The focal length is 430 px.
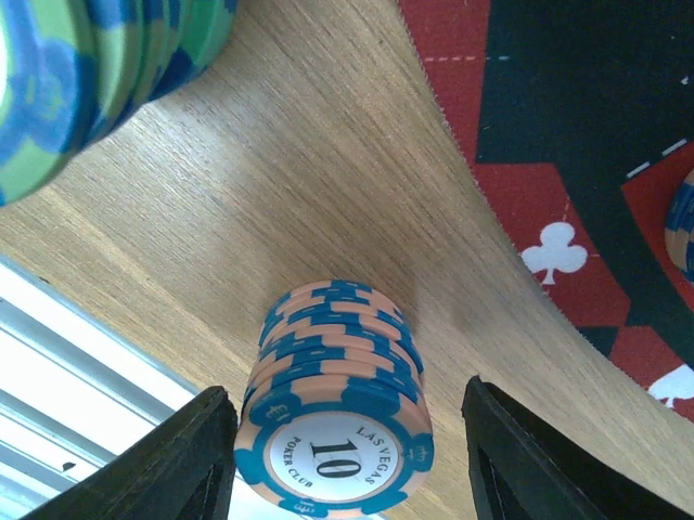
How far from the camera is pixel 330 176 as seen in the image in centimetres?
9.2

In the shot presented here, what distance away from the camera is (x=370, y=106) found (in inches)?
3.37

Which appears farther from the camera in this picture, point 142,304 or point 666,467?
point 666,467

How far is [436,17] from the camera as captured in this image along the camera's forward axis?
0.076 meters

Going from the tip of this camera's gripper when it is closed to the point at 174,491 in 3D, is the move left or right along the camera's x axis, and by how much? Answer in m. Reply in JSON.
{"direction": "left", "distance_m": 0.029}

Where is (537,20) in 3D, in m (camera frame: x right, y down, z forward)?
(0.034, -0.044, 0.076)

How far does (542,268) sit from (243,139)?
0.242 feet

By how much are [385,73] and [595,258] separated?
0.210 feet

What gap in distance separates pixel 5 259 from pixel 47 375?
37mm

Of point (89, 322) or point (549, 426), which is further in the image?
point (89, 322)

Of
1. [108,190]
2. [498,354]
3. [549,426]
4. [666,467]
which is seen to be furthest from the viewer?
[666,467]

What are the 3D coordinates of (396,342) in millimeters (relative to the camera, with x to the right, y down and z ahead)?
(10, 17, 91)

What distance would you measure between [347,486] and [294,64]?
8.5 centimetres

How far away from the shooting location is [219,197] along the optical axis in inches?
3.72

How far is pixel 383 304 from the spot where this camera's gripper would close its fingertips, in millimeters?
24

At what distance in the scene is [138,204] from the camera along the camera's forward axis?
0.095 m

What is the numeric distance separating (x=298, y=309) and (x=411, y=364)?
28mm

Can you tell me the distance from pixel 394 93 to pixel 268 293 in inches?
2.16

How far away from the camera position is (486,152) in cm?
8.7

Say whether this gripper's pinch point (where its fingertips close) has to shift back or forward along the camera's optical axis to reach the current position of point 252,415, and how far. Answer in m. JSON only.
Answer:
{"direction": "back", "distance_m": 0.018}

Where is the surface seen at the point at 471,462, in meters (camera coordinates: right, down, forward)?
(0.027, 0.045, 0.094)

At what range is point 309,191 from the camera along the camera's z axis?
0.094m

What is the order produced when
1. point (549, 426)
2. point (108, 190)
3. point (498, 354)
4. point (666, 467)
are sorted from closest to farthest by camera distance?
point (549, 426)
point (108, 190)
point (498, 354)
point (666, 467)

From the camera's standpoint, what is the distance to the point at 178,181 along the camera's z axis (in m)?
0.093

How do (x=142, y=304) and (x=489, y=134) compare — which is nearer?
(x=489, y=134)

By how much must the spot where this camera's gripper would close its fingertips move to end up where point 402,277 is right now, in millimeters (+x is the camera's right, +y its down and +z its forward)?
(13, -29, 8)

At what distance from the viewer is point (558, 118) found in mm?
84
